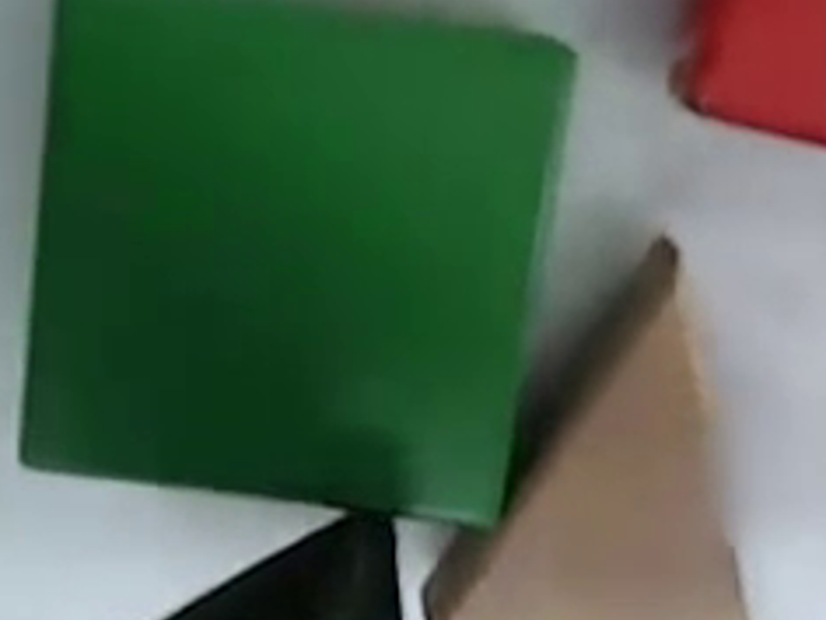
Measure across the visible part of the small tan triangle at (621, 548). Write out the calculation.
Real span: about 2.4 cm
Edge pixels: (428, 585), (727, 529)
Span in the image = sqrt((727 - 428)^2 + (585 - 529)^2) = 304 px
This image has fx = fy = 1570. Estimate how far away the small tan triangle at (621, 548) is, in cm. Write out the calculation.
Distance = focal length * real span / span in the image = 1570 * 2.4 / 304 = 12.4 cm
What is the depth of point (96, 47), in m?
0.102
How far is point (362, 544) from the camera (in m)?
0.115
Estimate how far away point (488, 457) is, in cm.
11.2
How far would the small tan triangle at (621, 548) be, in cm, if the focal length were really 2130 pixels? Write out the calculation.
Distance = focal length * real span / span in the image = 2130 * 2.4 / 304 = 16.8 cm
